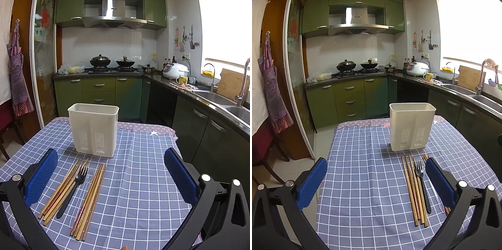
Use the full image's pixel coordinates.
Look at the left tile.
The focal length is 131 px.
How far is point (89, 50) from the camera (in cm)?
203.7
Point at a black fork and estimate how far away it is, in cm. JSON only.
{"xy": [74, 188], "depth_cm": 29.1}
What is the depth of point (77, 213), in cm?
22.5
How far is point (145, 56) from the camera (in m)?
2.159
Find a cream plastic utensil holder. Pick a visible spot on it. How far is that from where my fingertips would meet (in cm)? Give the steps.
Where the fingertips would meet: pixel (110, 150), depth ≈ 12.9 cm
Cream plastic utensil holder: pixel (94, 129), depth ≈ 36.7 cm
Ahead = object depth - fingertip depth = 36.7 - 12.9 = 23.8 cm
Right of the fingertips ≈ -4.3 cm
Down from the fingertips ≈ 0.7 cm
Total distance = √(ahead² + right² + down²) = √(23.8² + (-4.3)² + 0.7²) = 24.2 cm
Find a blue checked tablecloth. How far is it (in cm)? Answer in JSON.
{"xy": [141, 177], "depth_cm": 32.7}
